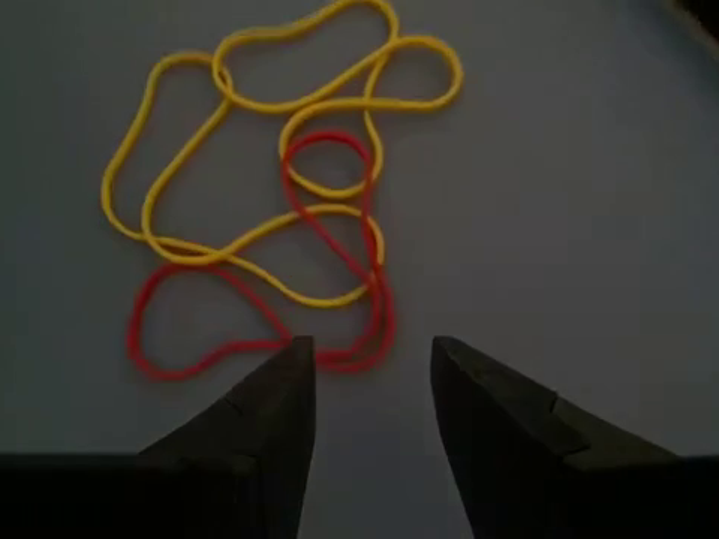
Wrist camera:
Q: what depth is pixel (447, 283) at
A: approximately 14.8 cm
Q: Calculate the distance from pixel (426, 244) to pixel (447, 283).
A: approximately 1.4 cm
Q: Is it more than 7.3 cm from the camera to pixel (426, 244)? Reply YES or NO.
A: YES
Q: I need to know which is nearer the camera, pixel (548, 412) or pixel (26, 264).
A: pixel (548, 412)
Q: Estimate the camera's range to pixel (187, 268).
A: approximately 15.0 cm
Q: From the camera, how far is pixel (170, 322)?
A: approximately 14.6 cm
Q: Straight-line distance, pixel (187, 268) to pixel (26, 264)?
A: approximately 5.4 cm
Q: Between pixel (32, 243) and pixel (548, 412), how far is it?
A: approximately 16.0 cm
